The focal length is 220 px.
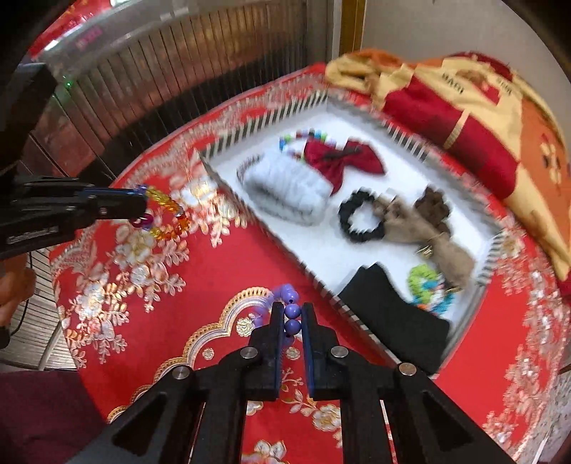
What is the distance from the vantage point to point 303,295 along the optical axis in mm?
196

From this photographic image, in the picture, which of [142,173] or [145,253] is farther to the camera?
[142,173]

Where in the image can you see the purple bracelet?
(290, 310)

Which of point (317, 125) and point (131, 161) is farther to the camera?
point (131, 161)

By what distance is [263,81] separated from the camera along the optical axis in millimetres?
462

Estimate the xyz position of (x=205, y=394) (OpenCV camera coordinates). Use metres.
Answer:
(-0.030, 0.052, 0.064)

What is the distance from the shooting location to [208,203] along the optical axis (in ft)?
0.788

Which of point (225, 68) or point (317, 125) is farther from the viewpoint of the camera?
point (225, 68)

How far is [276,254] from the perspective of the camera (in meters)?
0.213

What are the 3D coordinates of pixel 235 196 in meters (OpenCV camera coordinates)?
(-0.049, -0.054, 0.201)

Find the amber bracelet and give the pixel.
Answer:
[167, 213]

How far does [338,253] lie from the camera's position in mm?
210

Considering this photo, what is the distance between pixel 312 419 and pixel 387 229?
7.49 inches

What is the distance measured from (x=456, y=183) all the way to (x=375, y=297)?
0.199 metres

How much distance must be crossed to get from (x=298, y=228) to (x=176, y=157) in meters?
0.222

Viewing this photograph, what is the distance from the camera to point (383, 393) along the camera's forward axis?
61mm

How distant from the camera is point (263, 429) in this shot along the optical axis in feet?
0.489

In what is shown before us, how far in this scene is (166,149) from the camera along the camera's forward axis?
0.959ft

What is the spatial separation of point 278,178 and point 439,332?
0.645ft
